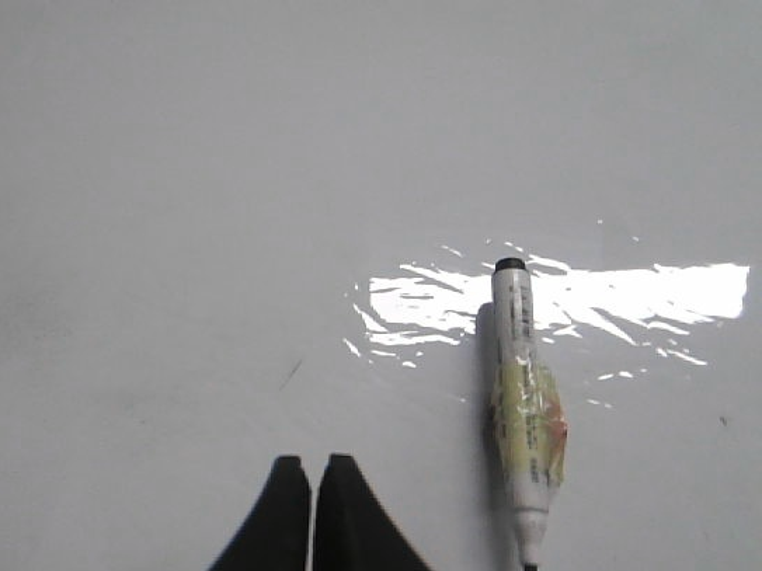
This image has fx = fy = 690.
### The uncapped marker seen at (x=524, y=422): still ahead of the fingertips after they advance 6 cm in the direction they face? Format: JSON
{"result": true}

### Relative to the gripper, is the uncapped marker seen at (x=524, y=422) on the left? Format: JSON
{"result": false}

